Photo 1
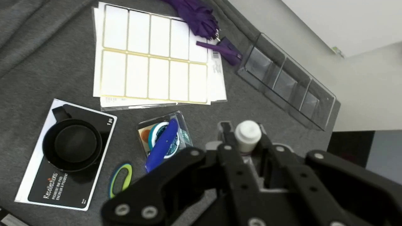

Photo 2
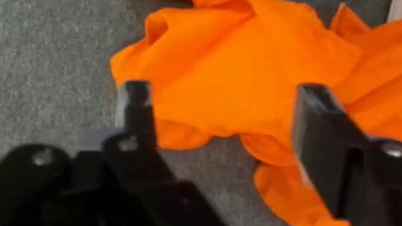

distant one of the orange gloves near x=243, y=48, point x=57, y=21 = point x=57, y=21
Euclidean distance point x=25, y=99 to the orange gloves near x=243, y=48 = 14.7 centimeters
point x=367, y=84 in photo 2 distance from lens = 22.5 centimeters
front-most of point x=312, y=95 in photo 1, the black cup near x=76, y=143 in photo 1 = the black cup near x=76, y=143 in photo 1
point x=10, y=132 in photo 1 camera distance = 42.8 centimeters
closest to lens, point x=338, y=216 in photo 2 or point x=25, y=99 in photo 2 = point x=338, y=216 in photo 2
